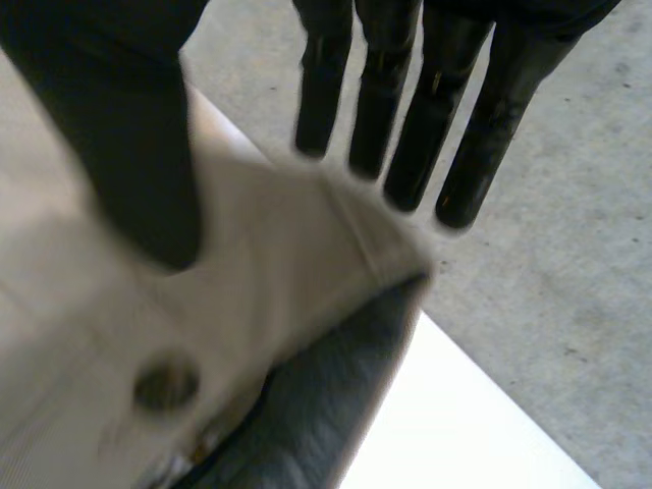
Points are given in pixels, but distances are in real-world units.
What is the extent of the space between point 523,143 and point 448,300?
245 mm

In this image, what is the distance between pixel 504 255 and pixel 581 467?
11.94 inches

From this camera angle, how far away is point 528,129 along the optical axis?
535mm

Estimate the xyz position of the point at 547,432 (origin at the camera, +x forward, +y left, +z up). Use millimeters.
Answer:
(555, -315, -267)

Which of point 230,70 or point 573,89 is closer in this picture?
point 573,89

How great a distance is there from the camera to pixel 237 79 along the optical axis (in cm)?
75.1

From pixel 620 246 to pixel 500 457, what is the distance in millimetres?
300

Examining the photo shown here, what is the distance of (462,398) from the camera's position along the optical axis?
0.486 metres

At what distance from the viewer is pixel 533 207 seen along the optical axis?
21.28 inches

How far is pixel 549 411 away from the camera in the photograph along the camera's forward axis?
0.553m

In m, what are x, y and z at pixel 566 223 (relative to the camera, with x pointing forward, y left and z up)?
(0.524, -0.321, 0.023)

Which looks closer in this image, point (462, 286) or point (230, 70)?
point (462, 286)

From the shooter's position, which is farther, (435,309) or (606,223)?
(435,309)

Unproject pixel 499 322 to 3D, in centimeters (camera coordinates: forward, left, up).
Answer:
(57.4, -25.5, -11.7)

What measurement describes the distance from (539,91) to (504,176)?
0.117 metres

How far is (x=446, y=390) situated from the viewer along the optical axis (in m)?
0.481

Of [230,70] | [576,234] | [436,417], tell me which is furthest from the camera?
[230,70]

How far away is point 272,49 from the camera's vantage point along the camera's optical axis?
70.9 centimetres

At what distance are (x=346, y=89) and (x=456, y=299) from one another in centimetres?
37.4

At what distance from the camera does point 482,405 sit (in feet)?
1.645

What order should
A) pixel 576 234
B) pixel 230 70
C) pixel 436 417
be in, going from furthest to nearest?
pixel 230 70 > pixel 576 234 > pixel 436 417

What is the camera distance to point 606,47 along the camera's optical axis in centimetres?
48.7

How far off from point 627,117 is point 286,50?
51.5 centimetres
